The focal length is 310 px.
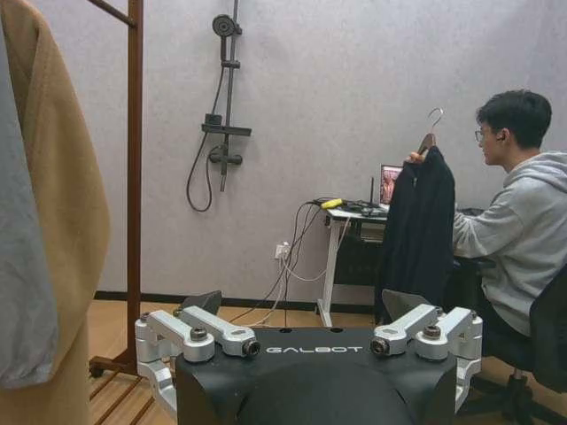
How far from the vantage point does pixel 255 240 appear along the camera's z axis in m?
2.009

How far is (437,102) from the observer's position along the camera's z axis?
193.5cm

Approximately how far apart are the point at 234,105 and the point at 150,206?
2.653ft

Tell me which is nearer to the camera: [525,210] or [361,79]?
[525,210]

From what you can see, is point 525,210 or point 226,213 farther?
point 226,213

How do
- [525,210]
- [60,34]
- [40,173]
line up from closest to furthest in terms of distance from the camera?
[40,173] < [525,210] < [60,34]

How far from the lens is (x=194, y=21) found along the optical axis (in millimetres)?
1762

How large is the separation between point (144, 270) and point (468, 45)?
8.122 ft

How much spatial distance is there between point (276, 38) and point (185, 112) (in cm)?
69.4

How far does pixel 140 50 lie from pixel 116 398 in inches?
53.24

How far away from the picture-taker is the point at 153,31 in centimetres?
175.5

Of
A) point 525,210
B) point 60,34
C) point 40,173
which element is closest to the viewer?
point 40,173

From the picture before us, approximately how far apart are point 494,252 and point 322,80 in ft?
4.336

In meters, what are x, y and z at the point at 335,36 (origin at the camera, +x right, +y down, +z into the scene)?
(0.359, -1.059, 1.828)

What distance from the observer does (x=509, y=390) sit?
124.5 cm

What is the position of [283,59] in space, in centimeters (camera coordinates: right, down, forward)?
(5.3, -92.0, 183.2)

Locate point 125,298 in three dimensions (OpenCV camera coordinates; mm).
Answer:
(-977, 551, 2014)

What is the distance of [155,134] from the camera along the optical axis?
1.855 m

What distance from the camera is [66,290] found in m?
0.547

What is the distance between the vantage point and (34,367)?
50.0cm

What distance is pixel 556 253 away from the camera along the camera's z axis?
1.015m

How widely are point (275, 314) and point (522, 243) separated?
1396 millimetres

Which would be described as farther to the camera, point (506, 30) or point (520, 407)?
point (506, 30)
